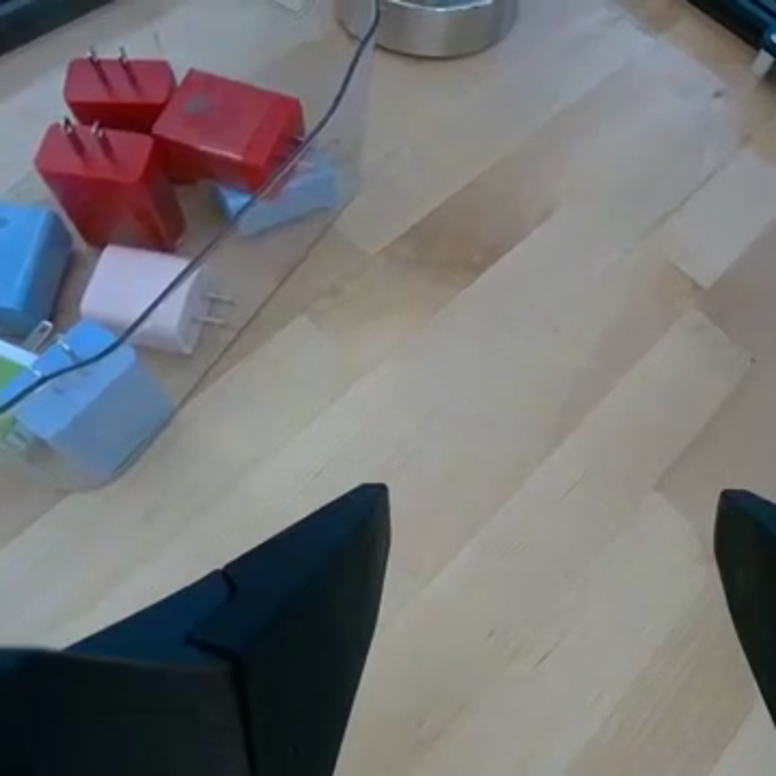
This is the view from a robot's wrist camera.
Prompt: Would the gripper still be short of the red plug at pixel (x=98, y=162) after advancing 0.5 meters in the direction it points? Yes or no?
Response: no

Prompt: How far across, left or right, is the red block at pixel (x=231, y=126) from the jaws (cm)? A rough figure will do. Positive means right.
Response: -13

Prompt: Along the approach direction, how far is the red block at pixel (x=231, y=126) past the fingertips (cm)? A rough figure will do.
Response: 25

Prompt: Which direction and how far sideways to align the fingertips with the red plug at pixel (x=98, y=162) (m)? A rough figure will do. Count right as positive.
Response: -0.18

